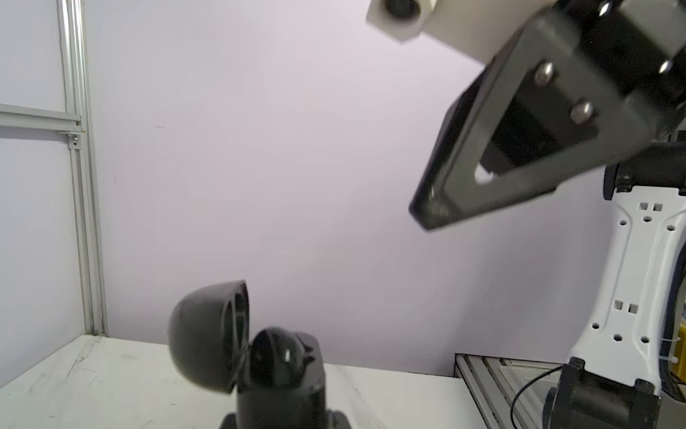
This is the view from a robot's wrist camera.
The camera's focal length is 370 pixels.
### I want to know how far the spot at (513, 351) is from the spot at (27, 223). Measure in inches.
34.5 inches.

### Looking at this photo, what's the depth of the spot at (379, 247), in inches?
27.2 inches.

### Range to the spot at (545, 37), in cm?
16.8 centimeters.

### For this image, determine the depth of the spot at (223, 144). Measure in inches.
26.2 inches.

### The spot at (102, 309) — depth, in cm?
71.4 centimeters.

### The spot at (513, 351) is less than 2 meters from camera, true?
Yes.

